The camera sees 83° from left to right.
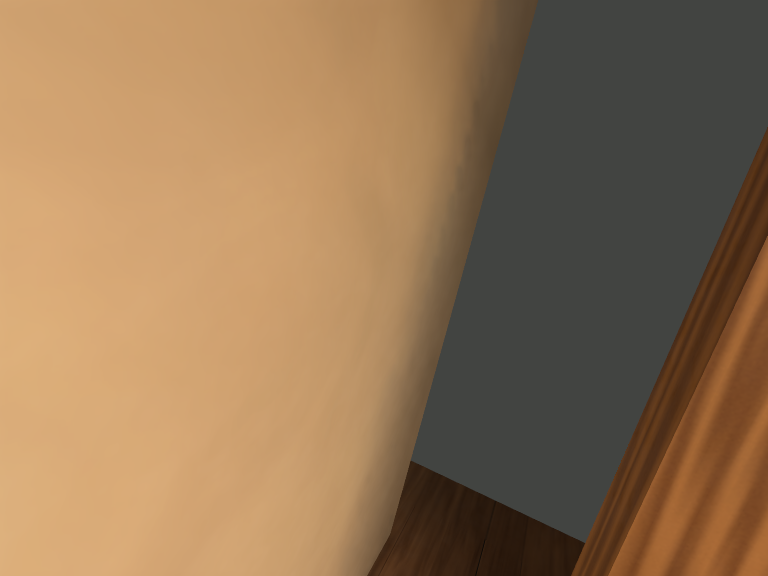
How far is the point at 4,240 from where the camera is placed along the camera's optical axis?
0.610 feet

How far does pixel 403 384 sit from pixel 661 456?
49.5cm

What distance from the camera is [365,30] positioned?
389mm

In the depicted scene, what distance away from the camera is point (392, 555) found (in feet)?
4.45

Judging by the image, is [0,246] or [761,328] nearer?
[0,246]

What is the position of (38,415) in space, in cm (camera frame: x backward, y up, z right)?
(-22.3, -6.6, -17.9)

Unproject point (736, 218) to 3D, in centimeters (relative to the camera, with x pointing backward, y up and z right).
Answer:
(-59.2, 9.5, 48.3)

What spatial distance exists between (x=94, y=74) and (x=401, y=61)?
0.35 m

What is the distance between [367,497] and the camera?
37.97 inches

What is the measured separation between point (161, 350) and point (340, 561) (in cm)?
83.3

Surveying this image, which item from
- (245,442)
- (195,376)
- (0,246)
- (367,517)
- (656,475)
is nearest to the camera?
(0,246)

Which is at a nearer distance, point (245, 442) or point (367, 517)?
point (245, 442)

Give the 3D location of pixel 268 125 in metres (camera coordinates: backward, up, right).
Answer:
(-0.312, 0.118, -0.084)

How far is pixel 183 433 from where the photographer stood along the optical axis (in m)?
0.33

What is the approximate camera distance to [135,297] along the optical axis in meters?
0.26

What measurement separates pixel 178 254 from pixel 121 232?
4.3 cm

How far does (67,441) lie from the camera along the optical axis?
24.3 centimetres

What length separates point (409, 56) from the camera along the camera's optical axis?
0.48 m

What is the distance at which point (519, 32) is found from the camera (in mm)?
928

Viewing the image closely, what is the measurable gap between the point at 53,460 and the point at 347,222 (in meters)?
0.32

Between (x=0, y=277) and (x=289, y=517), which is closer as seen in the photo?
(x=0, y=277)

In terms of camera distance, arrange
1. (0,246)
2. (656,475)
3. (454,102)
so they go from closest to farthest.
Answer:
(0,246), (656,475), (454,102)

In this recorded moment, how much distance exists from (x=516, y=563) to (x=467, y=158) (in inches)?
52.38
